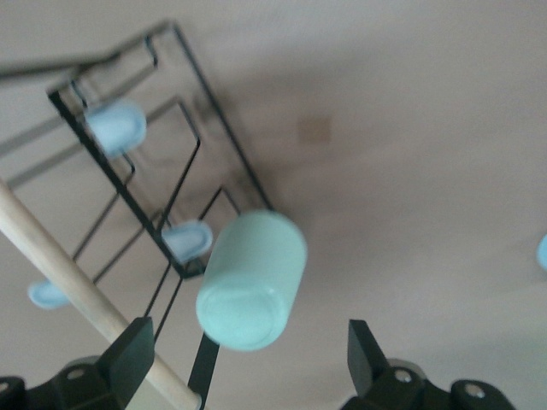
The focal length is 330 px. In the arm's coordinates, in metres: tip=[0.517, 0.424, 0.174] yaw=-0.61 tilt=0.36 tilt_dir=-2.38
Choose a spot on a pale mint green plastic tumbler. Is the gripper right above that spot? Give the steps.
Pale mint green plastic tumbler: pixel (257, 262)
Where the gripper would land: (268, 234)
Error right in the image ≈ -0.005 m
Error up in the image ≈ -0.006 m
Image right, in the arm's axes = (cos(yaw), sin(yaw)) = (cos(-0.61), sin(-0.61)) = (0.820, -0.573)
Image up, in the arm's axes = (-sin(yaw), cos(yaw)) = (0.573, 0.820)
Move = error right × image right + error up × image up = -0.005 × (0.820, -0.573) + (-0.006) × (0.573, 0.820) = (-0.008, -0.002) m
New position = tip + move = (0.517, 0.424) + (-0.008, -0.002) = (0.509, 0.422) m
Length of the move = √((-0.008)² + (-0.002)²) = 0.008 m
Lined up (within 0.02 m)? 0.008 < 0.02, so yes
